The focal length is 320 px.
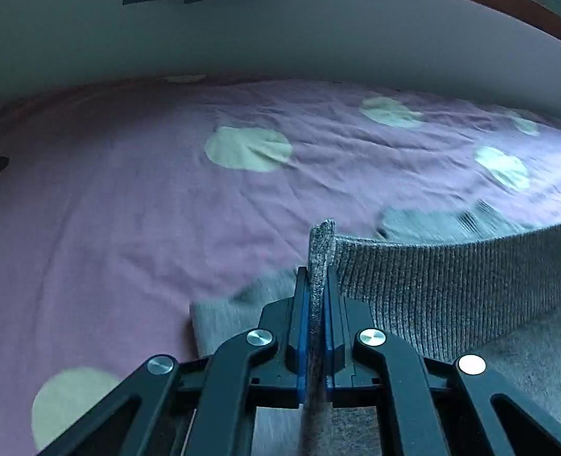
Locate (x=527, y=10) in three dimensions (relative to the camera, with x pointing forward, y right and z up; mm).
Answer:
(434, 566, 498)

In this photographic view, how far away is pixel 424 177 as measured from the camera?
376 millimetres

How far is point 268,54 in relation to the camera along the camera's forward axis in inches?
19.95

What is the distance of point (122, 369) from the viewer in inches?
7.74

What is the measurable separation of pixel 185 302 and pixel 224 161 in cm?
17.8

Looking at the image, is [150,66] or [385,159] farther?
[150,66]

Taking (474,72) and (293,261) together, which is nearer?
(293,261)

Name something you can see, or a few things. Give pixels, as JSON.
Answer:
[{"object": "grey knitted garment", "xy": [487, 291]}]

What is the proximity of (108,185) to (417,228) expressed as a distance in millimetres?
343

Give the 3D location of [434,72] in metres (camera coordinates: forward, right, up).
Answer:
(0.548, 0.319, 0.323)

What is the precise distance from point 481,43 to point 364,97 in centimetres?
33.9

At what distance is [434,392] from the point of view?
61mm

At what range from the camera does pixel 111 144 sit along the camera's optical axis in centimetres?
36.5

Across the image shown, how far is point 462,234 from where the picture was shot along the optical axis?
0.31m

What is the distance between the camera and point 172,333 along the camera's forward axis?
0.22 m

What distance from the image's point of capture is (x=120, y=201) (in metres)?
0.30

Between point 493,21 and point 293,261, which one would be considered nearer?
point 293,261

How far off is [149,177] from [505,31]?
76.5cm
